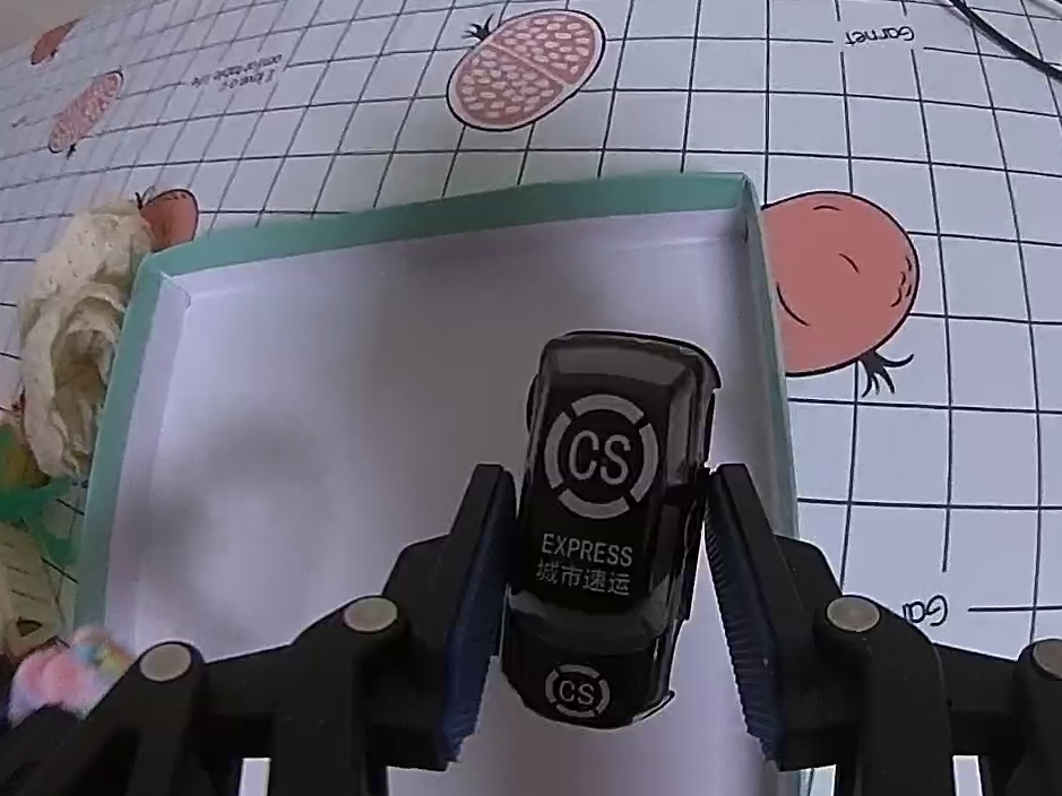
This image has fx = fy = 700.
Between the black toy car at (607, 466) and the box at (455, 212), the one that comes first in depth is the black toy car.
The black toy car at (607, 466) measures 3 cm across.
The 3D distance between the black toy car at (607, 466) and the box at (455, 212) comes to 14 cm.
